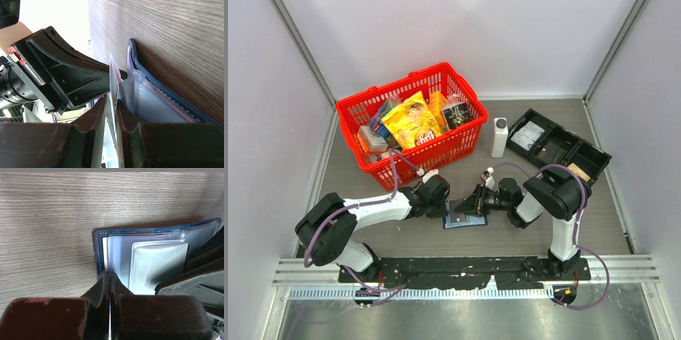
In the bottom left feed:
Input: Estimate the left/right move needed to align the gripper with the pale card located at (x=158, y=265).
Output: 51 millimetres to the right.
